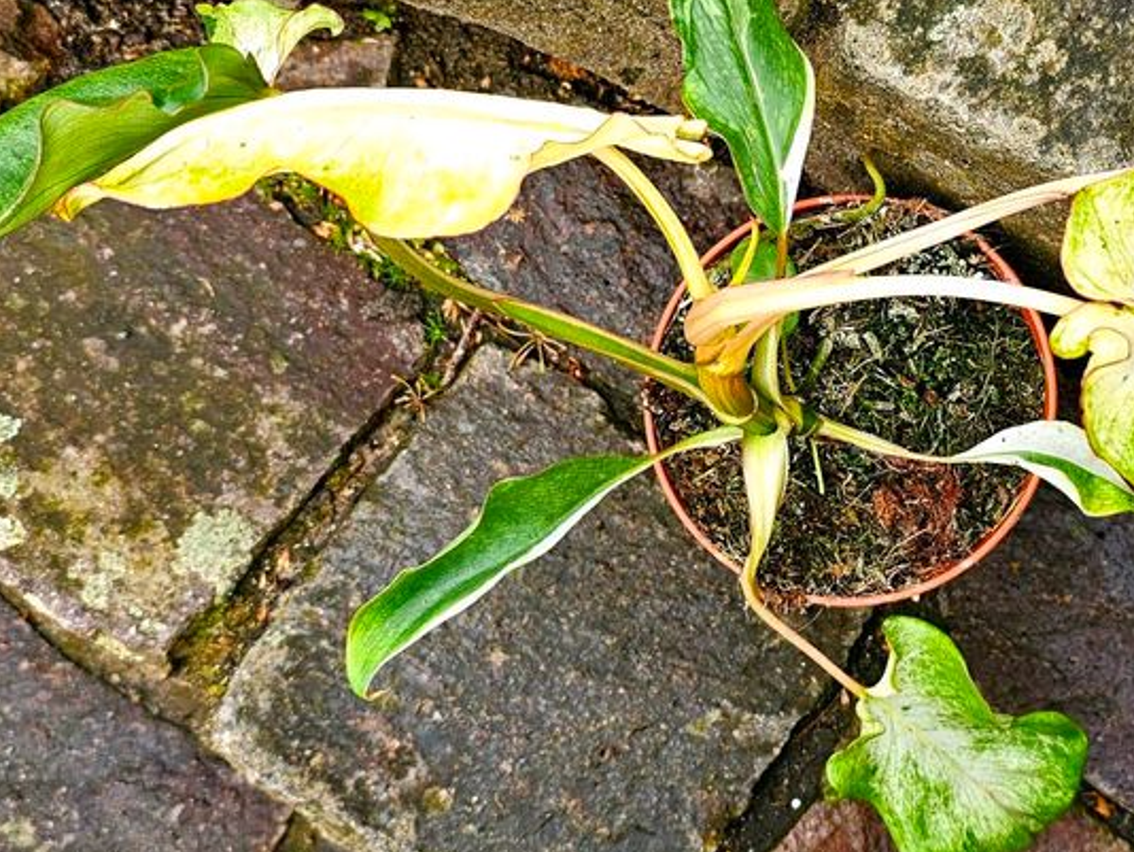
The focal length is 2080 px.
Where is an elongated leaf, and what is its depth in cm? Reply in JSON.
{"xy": [383, 154], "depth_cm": 51.8}
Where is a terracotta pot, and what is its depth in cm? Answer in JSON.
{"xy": [1009, 513], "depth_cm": 71.7}
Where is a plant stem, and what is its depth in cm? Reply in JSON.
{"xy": [1047, 194], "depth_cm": 56.1}
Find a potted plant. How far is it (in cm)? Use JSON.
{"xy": [735, 317], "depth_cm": 56.5}
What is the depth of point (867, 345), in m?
0.71
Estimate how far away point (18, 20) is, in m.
0.77
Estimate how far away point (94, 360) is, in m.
0.75
